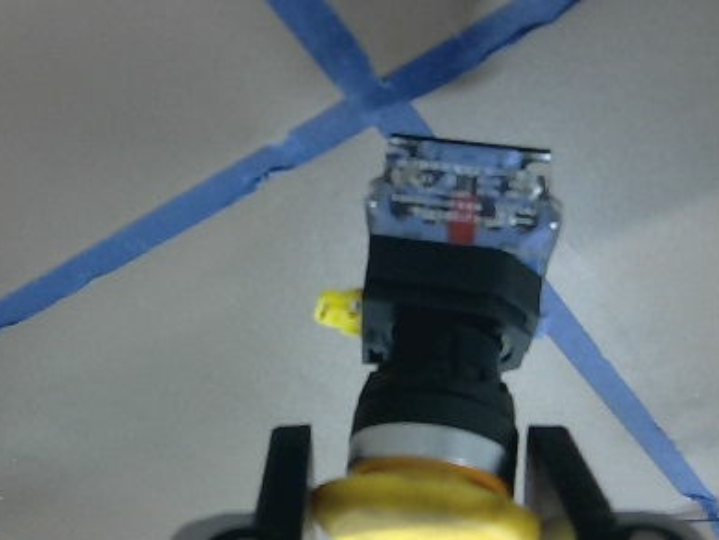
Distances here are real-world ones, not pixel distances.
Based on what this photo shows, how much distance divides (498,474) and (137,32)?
11.1 cm

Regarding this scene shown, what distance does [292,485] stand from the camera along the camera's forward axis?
13.1cm

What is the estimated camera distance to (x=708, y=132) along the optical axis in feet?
0.67

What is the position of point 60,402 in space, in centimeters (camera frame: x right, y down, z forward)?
(-9.3, 4.1, 26.9)

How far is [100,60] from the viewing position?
0.18 meters

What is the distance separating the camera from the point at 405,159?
0.17 metres

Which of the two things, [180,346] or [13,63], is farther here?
[180,346]

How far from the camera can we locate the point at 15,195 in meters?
0.20

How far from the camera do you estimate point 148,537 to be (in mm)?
342

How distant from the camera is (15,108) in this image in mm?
187

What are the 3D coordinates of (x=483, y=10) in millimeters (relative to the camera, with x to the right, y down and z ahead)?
(25, -53, 177)

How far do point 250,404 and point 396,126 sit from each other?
118 millimetres

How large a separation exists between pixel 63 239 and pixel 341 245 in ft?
0.23

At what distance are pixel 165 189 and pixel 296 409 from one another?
4.01 inches

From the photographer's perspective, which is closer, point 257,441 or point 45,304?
point 45,304

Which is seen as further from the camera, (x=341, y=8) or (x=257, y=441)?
(x=257, y=441)

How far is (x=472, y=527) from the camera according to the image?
5.46 inches

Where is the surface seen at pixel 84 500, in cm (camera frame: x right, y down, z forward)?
(-10.1, 8.4, 31.6)

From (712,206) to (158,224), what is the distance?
0.467 ft

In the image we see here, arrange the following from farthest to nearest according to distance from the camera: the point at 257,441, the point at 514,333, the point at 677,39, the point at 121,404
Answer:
the point at 257,441, the point at 121,404, the point at 677,39, the point at 514,333

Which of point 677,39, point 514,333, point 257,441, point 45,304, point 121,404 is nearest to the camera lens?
point 514,333

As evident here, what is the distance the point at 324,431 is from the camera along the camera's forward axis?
293 millimetres

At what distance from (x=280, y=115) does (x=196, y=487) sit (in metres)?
0.17
